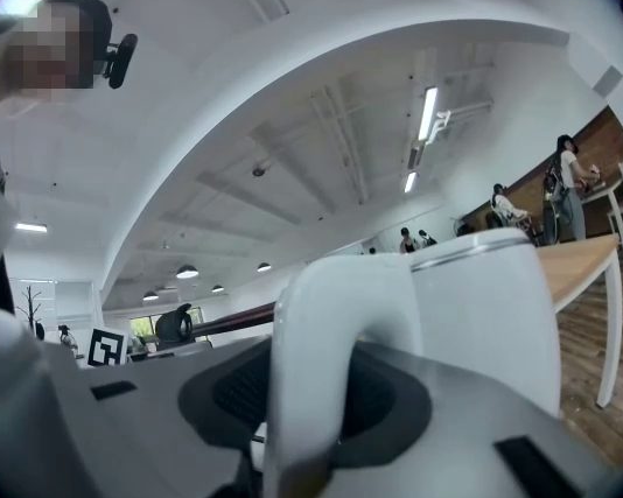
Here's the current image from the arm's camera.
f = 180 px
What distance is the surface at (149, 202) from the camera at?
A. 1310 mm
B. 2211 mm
A. 1310 mm

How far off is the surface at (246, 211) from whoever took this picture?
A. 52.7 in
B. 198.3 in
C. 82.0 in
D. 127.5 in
B. 198.3 in

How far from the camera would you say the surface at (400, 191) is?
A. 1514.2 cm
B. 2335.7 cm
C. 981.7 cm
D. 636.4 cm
D. 636.4 cm

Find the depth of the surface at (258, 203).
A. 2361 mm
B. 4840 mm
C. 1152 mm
B. 4840 mm

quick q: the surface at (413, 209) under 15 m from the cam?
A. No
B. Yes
B. Yes

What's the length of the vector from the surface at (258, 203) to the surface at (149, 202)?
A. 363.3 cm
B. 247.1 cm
A. 363.3 cm

